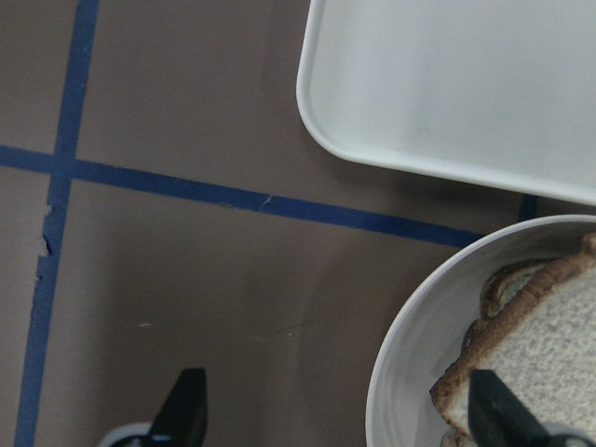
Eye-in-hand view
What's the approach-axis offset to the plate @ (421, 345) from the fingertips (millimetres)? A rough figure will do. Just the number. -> 30
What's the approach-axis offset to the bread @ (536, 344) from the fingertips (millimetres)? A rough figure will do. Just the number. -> 11
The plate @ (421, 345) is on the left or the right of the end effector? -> right
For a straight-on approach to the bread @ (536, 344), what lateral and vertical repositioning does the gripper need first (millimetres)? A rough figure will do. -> right: 82, up: 9
